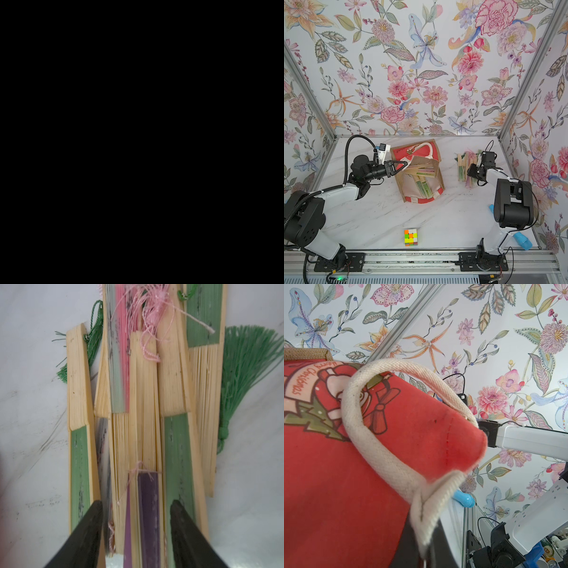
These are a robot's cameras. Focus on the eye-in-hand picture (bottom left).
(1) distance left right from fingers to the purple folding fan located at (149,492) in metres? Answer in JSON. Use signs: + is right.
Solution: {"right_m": 0.009}
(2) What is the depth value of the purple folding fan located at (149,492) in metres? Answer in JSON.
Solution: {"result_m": 0.106}
